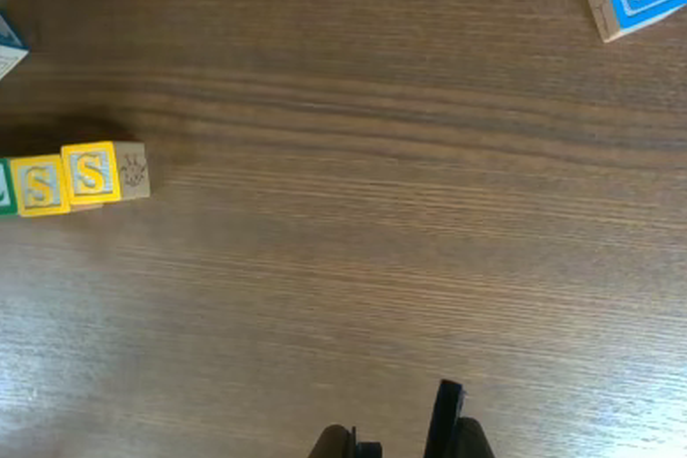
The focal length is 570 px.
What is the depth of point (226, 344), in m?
0.331
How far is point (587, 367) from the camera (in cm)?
30.1
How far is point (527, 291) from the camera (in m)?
0.300
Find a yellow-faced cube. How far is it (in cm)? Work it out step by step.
Location: (90, 159)
Edge pixels: (87, 144), (96, 203)
Size in pixels = sqrt((96 - 87)^2 + (203 - 144)^2) = 60 px
Actual size: about 3.0 cm
Depth = focal length * actual size / size in pixels = 570 * 3.0 / 60 = 28.5 cm
